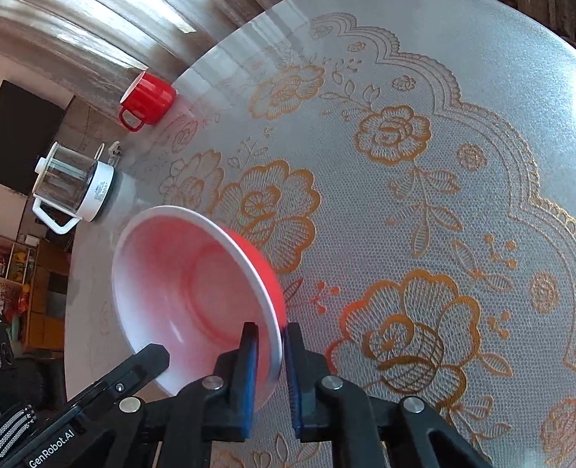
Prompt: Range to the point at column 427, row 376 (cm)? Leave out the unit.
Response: 11.2

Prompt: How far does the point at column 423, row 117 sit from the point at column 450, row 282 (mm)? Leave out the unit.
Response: 118

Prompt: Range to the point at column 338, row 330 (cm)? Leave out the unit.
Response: 14.8

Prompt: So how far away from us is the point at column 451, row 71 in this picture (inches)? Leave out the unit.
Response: 6.4

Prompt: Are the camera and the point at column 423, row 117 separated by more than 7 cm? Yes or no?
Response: Yes

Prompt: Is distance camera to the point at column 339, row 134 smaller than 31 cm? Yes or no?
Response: Yes

